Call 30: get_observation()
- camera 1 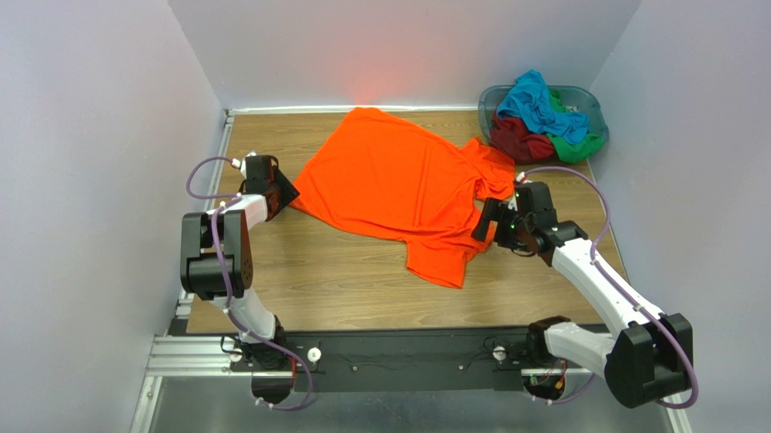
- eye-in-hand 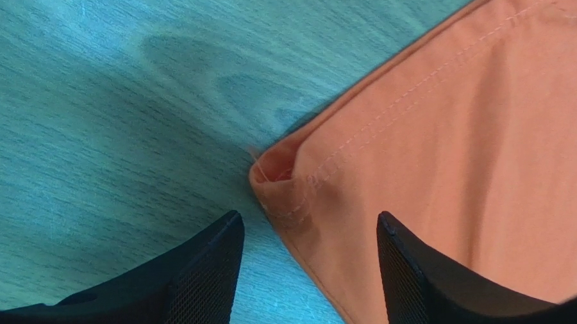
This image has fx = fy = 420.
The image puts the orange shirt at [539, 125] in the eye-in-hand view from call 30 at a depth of 0.189 m.
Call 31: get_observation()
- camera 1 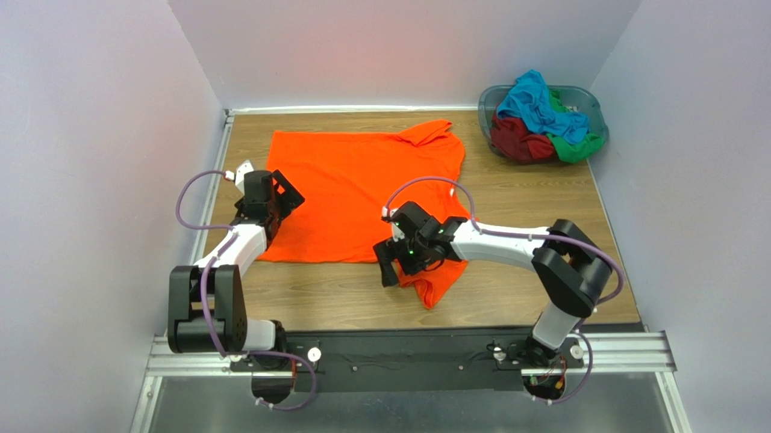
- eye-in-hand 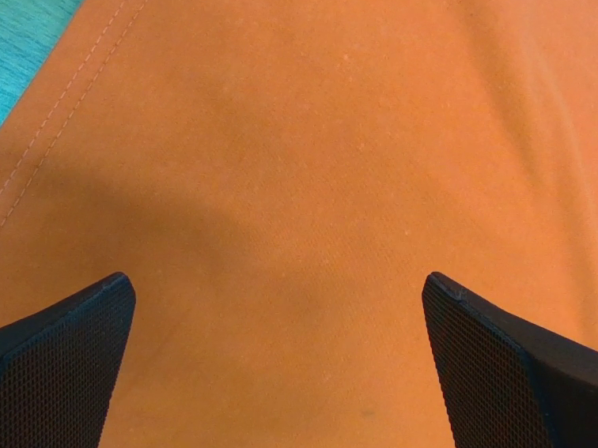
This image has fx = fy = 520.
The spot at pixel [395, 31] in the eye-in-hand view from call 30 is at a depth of 0.164 m.
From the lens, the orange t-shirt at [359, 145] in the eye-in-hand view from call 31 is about 0.231 m away.
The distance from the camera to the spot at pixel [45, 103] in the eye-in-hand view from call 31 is 0.180 m.
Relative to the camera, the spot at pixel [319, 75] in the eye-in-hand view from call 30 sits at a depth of 0.158 m.
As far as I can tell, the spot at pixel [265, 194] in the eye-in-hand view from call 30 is 0.158 m from the camera.
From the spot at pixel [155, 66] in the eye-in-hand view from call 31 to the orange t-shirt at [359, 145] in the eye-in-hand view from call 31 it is 0.093 m.
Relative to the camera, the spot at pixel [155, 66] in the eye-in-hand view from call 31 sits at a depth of 0.194 m.
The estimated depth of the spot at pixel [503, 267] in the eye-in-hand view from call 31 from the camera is 0.268 m.
